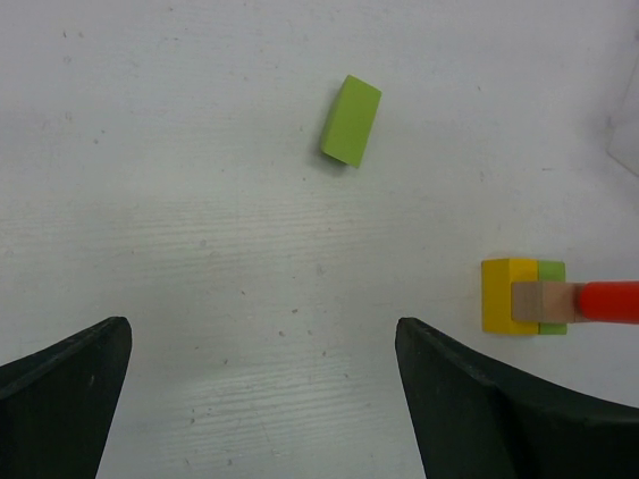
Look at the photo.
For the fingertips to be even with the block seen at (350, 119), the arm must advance 0.164 m.
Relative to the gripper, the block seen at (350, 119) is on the right.
